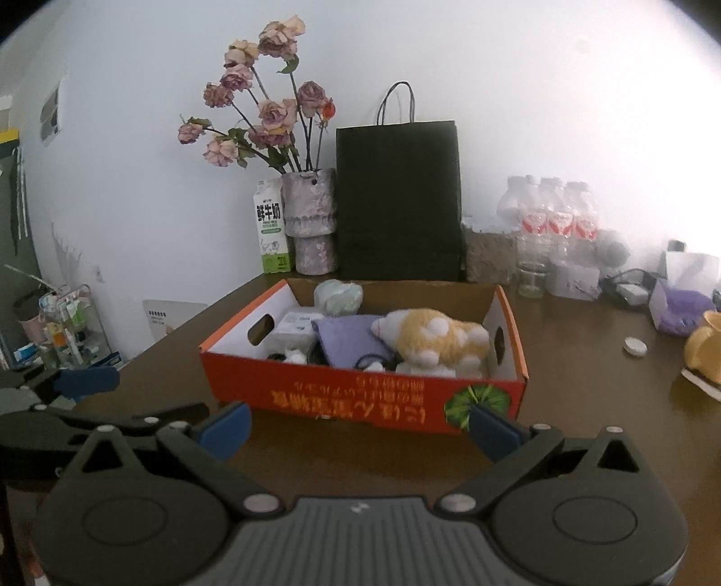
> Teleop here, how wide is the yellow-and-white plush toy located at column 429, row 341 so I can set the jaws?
approximately 5.8 centimeters
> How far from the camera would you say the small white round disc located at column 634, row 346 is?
approximately 38.0 centimeters
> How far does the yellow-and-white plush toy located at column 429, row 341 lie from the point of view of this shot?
approximately 32.4 centimeters
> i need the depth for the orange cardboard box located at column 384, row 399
approximately 29.6 centimeters
